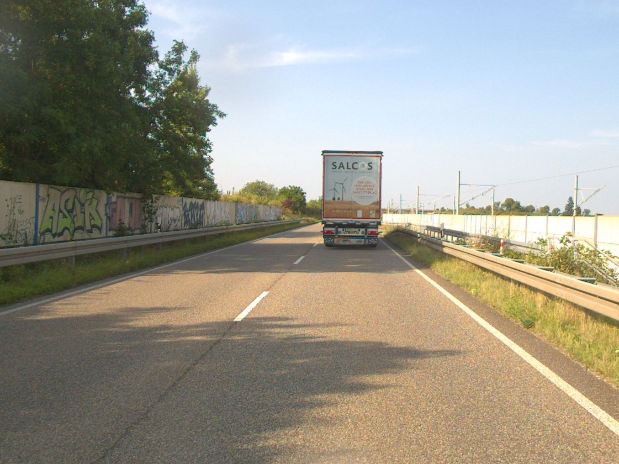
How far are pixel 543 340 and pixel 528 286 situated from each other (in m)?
4.94

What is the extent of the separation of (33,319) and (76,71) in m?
12.3

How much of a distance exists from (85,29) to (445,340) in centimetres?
1696

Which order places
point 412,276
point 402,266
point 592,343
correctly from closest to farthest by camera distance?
point 592,343 < point 412,276 < point 402,266

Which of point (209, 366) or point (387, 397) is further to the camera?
point (209, 366)

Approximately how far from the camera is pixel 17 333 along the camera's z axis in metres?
9.39

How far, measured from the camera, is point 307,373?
7.11 m

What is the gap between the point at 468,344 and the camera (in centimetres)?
869

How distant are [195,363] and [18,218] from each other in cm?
1406

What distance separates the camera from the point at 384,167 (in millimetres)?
30472

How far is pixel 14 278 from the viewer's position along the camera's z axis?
14.4 m

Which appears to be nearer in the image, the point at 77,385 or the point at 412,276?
the point at 77,385

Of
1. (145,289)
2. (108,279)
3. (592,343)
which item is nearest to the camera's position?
(592,343)

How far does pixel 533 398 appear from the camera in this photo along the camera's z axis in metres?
6.15

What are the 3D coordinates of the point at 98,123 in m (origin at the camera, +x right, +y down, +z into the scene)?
(-6.33, -3.14, 22.66)

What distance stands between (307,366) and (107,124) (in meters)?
17.2

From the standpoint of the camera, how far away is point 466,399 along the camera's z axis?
6041mm

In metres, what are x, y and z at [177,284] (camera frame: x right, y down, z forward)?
(-2.74, 1.04, 15.70)

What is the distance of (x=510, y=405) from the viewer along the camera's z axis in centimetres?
591

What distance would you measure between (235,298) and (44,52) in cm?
1168

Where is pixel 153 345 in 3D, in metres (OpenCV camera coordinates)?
(-1.75, 1.21, 8.47)

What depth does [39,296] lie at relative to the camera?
43.6 ft
